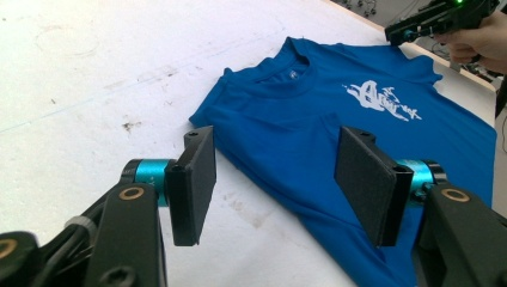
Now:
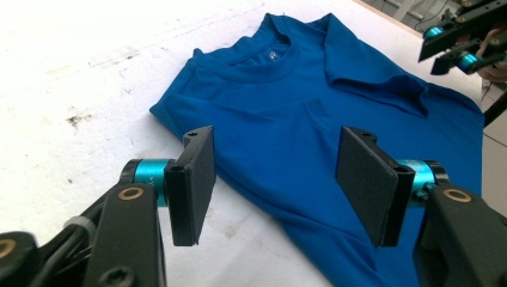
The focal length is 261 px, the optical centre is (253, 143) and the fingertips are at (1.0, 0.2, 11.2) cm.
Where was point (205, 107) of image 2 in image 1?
[236, 117]
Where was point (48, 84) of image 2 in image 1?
[107, 96]
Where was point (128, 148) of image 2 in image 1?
[171, 151]
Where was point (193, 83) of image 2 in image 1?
[224, 97]
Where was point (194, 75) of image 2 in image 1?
[225, 91]
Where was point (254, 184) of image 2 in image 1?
[278, 183]
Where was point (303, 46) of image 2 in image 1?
[320, 65]
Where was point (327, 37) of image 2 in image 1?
[343, 58]
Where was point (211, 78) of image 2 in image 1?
[239, 93]
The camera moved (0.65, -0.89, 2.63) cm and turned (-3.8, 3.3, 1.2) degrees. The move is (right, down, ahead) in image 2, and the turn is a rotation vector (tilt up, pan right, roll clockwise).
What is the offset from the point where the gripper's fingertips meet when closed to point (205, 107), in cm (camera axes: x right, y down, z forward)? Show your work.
Same point in image 1: (236, 117)
Lens distortion: small
Corrected for the turn = (236, 117) rotated by (3.8, -3.3, -1.2) degrees = (220, 100)
Disparity in x = 220 − 205 = 15 px
Pixels from centre = 220 − 253 = -33 px
Depth = (focal length × move right − pixels from centre × move ahead) ÷ disparity = (261 × 0.65 − (-33) × 2.63) ÷ 15 = (169.65 − (-86.79)) ÷ 15 = 256.44 ÷ 15 = 17.1 cm
Right of the camera = (x − centre x) × depth ÷ focal length = (205 − 253) × 17.1 ÷ 261 = -3.1 cm
Down from the camera = (y − centre y) × depth ÷ focal length = (107 − 143) × 17.1 ÷ 261 = -2.4 cm
From the fingertips = (right, down, depth) − fingertips = (-3.1, -2.4, 17.1) − (1.0, 0.2, 11.2) = (-4.1, -2.6, 5.9) cm
Would the fingertips close on that exact spot? no
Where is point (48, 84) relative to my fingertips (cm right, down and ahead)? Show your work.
Same point in image 1: (107, 96)
Lens distortion: small
Corrected for the turn = (107, 96) rotated by (3.8, -3.3, -1.2) degrees = (83, 79)
Disparity in x = 83 − 48 = 35 px
Pixels from centre = 83 − 253 = -170 px
Depth = (focal length × move right − pixels from centre × move ahead) ÷ disparity = (261 × 0.65 − (-170) × 2.63) ÷ 35 = (169.65 − (-447.1)) ÷ 35 = 616.75 ÷ 35 = 17.6 cm
Right of the camera ≈ -14.0 cm
Down from the camera ≈ -4.1 cm
From the fingertips = (right, down, depth) − fingertips = (-14.0, -4.1, 17.6) − (1.0, 0.2, 11.2) = (-15.0, -4.3, 6.4) cm
Would the fingertips close on that exact spot? no
